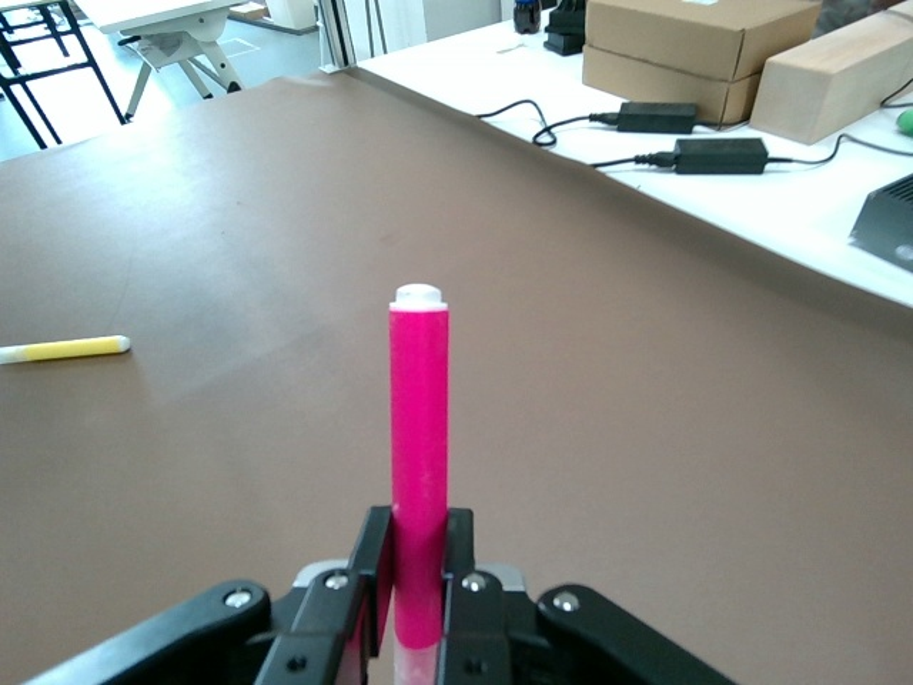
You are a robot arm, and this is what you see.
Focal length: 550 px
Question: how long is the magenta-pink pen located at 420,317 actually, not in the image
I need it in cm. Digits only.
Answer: 9.8

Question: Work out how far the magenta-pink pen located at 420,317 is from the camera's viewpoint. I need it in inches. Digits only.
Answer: 5.4

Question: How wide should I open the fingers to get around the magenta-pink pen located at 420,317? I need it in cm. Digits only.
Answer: 1.4

